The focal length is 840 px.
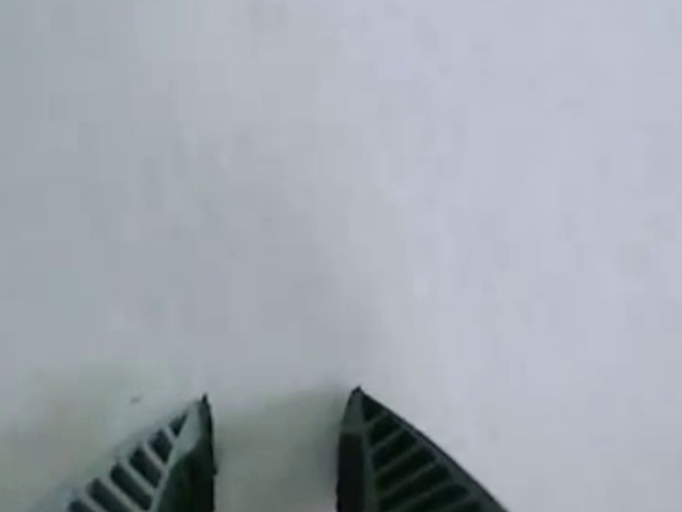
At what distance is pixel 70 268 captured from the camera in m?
0.14

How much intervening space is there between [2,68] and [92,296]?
40 mm

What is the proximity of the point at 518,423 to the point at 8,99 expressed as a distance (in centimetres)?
10.4

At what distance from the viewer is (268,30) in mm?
145

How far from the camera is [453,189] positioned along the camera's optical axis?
0.496ft

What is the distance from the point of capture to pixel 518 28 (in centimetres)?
15.3

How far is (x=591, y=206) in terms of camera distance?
155mm

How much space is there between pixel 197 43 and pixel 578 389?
0.09 m

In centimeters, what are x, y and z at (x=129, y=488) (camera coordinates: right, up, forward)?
(-2.7, -3.0, 10.7)

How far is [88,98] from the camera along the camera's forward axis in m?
0.14

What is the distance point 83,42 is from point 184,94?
19mm

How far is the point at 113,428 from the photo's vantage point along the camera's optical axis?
5.54 inches

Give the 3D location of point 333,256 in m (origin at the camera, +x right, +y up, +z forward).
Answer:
(-0.001, 0.000, 0.148)

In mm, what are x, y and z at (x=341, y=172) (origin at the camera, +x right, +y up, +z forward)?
(0, 14, 148)

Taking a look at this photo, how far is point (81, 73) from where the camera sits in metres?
0.14

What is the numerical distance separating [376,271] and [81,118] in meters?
0.06

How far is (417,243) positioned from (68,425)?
0.07m

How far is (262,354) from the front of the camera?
0.479ft
